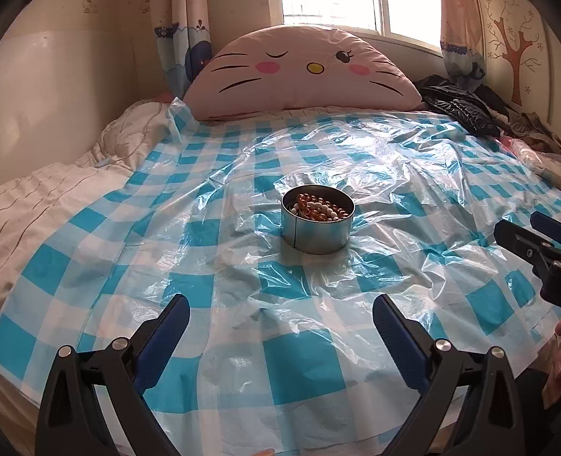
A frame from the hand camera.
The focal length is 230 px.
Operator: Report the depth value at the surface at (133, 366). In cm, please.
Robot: I'd estimate 5.5 cm.
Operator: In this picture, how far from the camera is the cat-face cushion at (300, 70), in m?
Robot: 0.778 m from the camera.
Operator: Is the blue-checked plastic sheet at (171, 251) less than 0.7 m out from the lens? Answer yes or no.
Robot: Yes
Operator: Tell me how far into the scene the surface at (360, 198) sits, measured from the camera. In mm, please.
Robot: I'd estimate 365 mm.
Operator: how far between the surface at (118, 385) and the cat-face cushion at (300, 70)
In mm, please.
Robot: Just about 1024 mm.
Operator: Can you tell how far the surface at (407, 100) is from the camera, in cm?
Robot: 80.5 cm from the camera.
